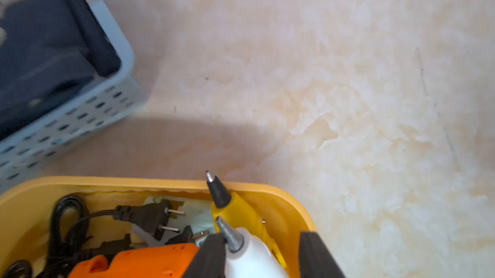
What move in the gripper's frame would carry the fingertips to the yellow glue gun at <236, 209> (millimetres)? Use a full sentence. Measured from the fingertips in the gripper frame, the yellow glue gun at <236, 209> lies 16 millimetres to the left, 45 millimetres down and 57 millimetres forward.
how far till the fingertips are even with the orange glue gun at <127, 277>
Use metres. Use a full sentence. Counting only the direction the gripper points, the orange glue gun at <127, 277> is ahead of the jaw tips by 0.035 metres.
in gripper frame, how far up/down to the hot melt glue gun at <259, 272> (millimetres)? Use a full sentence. For the arm to point straight at the hot melt glue gun at <259, 272>, its up/down shift in the tool frame is 55 millimetres down.
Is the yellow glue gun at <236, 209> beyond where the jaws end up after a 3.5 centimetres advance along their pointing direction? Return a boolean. True
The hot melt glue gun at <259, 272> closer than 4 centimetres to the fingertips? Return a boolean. False
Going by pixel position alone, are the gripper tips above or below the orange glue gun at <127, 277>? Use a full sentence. The gripper tips appear above the orange glue gun at <127, 277> in the image.
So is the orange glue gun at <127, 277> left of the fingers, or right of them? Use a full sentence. In this image, the orange glue gun at <127, 277> sits on the gripper's left.
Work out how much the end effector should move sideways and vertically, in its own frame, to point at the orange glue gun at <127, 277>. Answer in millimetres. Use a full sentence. In the gripper's frame, pointing the fingers straight at the orange glue gun at <127, 277> calls for a shift of 88 millimetres to the left and 80 millimetres down.
